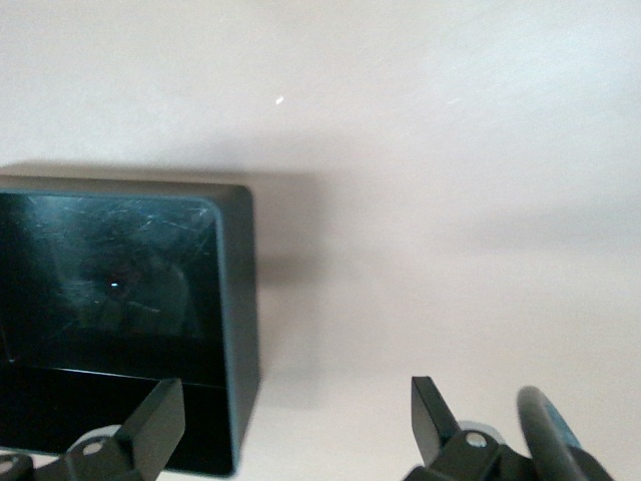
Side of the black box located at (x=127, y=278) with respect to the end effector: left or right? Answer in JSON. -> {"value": "left"}
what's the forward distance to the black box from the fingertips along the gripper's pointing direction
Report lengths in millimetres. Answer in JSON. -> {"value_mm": 213}
